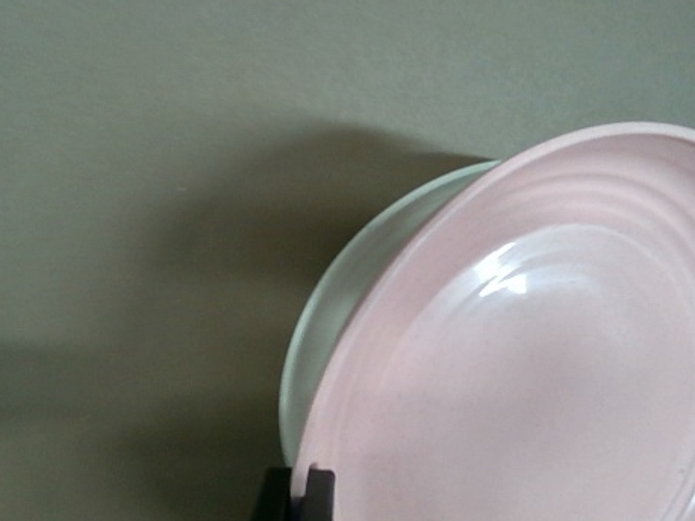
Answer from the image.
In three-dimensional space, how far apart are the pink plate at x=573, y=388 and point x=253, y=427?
130 mm.

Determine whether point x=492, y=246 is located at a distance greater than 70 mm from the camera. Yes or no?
Yes.

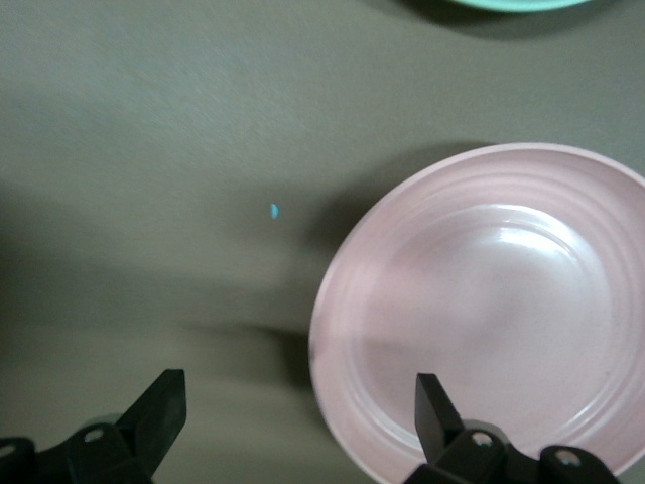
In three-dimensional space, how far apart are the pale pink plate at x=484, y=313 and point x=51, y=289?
233 mm.

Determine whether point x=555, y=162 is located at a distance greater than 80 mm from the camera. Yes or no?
Yes.

